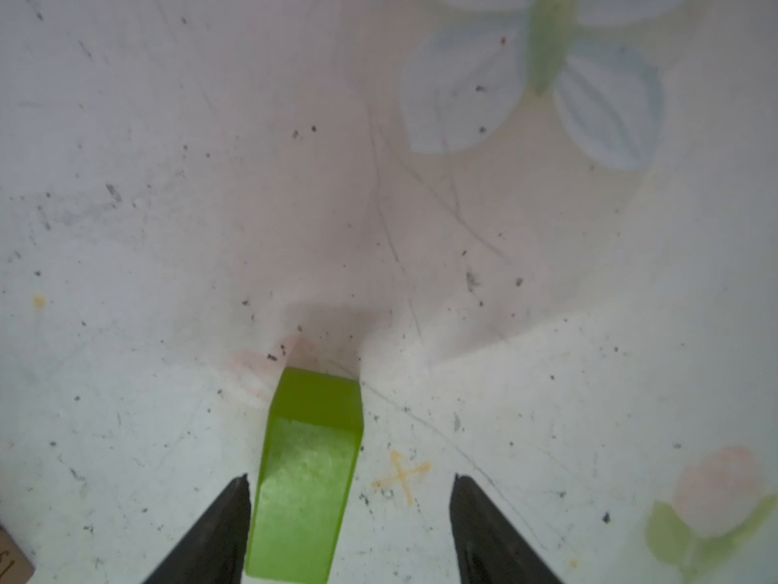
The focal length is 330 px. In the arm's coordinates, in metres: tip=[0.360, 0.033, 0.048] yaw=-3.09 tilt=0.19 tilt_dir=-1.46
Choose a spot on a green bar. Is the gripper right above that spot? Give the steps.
Green bar: at (307, 455)
Going straight down, the gripper lands at: (347, 479)
Gap right in the picture ≈ -0.012 m
Gap up in the picture ≈ 0.008 m
Picture right, in the arm's axes = (cos(yaw), sin(yaw)) = (cos(-3.09), sin(-3.09)) = (-0.999, -0.052)
Picture up, in the arm's axes = (-sin(yaw), cos(yaw)) = (0.052, -0.999)
Move = gap right · picture right + gap up · picture up = -0.012 · (-0.999, -0.052) + 0.008 · (0.052, -0.999) = (0.012, -0.007) m
Goal = tip + move = (0.360, 0.033) + (0.012, -0.007) = (0.372, 0.026) m
Distance to move = √(0.012² + (-0.007)²) = 0.014 m
Lined up (within 0.02 m)? 0.014 < 0.02, so yes
